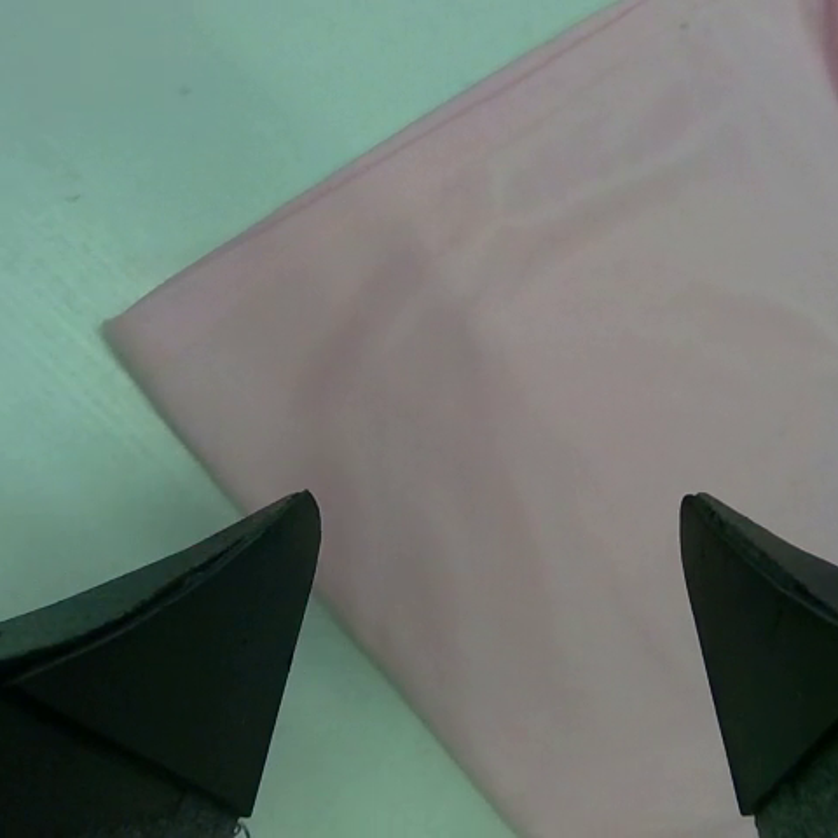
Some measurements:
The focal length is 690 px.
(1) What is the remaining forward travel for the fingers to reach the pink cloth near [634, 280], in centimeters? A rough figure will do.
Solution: Approximately 18 cm.
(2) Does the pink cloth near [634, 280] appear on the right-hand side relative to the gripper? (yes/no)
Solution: Yes.
